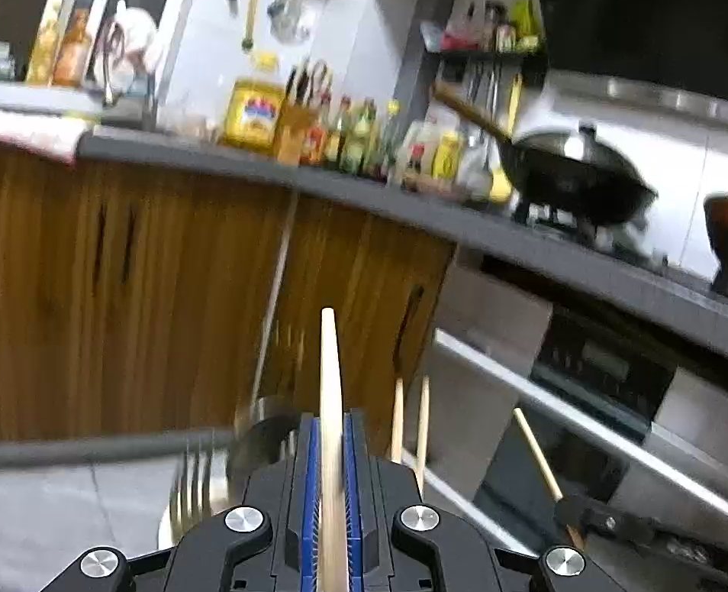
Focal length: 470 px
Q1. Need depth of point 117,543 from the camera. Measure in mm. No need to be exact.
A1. 804mm.

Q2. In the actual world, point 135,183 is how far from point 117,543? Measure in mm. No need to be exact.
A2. 760mm.

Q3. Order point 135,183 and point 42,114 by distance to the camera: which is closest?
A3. Point 135,183.

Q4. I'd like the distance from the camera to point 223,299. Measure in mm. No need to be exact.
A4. 1068mm.

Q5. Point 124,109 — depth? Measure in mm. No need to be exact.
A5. 1125mm.

